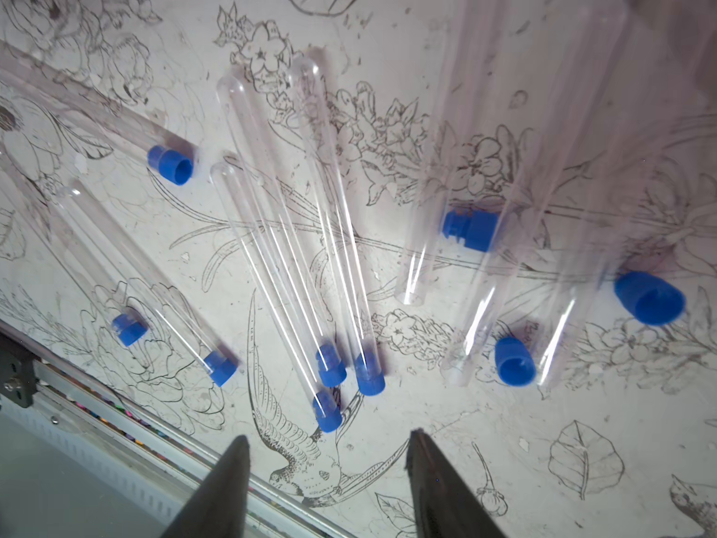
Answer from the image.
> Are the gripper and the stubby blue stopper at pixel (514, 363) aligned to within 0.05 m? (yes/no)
No
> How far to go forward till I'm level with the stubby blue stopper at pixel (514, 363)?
4.8 cm
